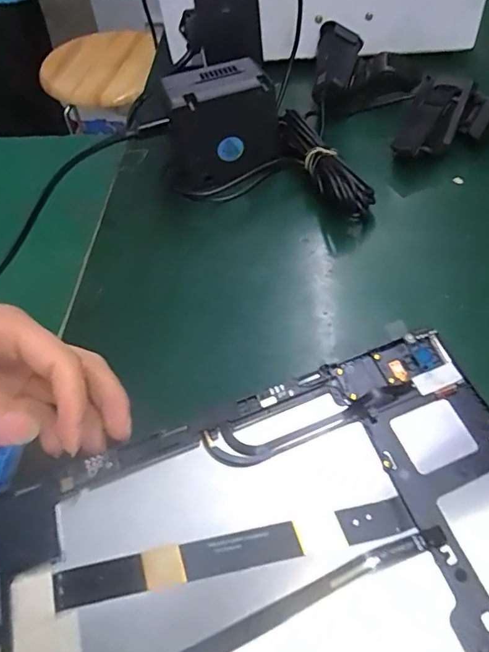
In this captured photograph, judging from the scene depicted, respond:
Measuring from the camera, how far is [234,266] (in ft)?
1.273

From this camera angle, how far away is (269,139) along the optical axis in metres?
0.358

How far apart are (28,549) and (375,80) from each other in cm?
41.5

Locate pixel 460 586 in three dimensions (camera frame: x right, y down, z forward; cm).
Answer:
(8.3, 9.8, 19.5)

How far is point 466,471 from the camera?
219mm

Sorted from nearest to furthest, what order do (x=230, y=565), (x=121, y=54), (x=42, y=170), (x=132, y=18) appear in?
(x=230, y=565) < (x=42, y=170) < (x=121, y=54) < (x=132, y=18)

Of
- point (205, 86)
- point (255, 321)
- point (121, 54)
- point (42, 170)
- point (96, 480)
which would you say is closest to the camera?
point (96, 480)

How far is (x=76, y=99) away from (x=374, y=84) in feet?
2.567

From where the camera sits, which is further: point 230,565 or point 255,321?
point 255,321

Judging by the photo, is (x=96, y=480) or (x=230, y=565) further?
(x=96, y=480)

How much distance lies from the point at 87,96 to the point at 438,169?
867 mm

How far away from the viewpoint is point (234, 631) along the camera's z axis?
196mm

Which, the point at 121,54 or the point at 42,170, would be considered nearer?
the point at 42,170

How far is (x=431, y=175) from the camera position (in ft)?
1.171

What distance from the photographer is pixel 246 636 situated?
0.641 ft

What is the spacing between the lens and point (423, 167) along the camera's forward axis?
1.173 feet

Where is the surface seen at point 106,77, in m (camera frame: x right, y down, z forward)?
(-0.290, -0.528, 1.007)

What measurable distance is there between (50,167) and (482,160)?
68.3 cm

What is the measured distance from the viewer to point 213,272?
39.4 cm

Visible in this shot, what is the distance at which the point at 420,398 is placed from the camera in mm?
237

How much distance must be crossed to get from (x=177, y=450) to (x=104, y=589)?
0.058 meters

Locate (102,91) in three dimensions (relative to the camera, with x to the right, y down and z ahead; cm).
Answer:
(-29.2, -48.7, 98.7)

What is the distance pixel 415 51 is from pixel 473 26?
0.058 m
